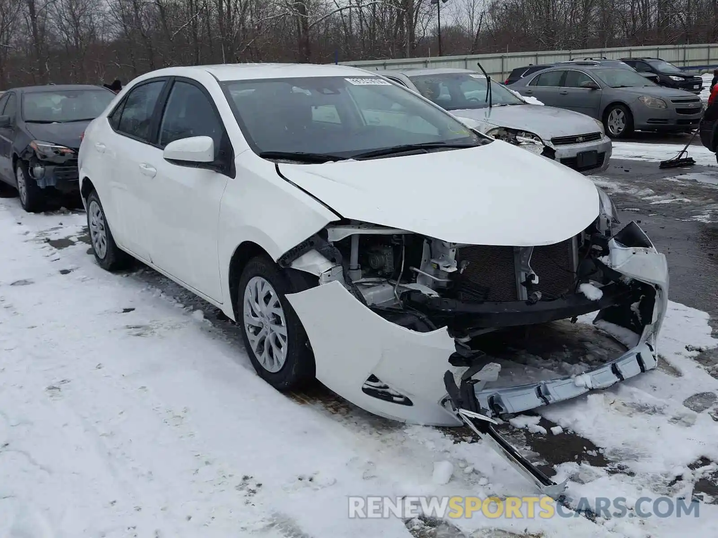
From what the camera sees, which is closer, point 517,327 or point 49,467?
point 49,467

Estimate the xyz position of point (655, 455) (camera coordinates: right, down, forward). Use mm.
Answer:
(1310, 824, 3064)

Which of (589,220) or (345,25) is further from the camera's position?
(345,25)

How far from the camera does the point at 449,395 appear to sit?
3.14 meters

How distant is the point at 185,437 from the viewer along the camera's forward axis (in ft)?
11.1

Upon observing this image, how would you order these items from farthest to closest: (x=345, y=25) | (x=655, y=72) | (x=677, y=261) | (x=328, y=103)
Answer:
1. (x=345, y=25)
2. (x=655, y=72)
3. (x=677, y=261)
4. (x=328, y=103)

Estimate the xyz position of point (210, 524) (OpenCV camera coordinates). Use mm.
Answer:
(-586, 1007, 2730)

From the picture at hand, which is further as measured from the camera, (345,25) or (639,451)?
(345,25)

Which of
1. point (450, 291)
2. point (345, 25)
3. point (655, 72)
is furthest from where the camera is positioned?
point (345, 25)

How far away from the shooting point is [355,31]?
40656 millimetres

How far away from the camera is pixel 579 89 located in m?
15.0

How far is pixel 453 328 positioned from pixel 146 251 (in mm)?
2766

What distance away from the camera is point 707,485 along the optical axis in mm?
2854

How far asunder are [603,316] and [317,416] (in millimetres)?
1906

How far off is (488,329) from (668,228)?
4529 mm

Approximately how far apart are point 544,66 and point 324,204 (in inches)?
644

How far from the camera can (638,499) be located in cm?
277

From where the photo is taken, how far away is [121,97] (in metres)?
5.81

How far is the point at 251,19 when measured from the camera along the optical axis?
3441cm

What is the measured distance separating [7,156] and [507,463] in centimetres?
895

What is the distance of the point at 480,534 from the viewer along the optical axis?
104 inches

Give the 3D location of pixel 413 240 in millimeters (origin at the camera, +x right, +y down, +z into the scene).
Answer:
(273, -139, 3439)

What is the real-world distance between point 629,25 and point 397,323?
48.0 metres
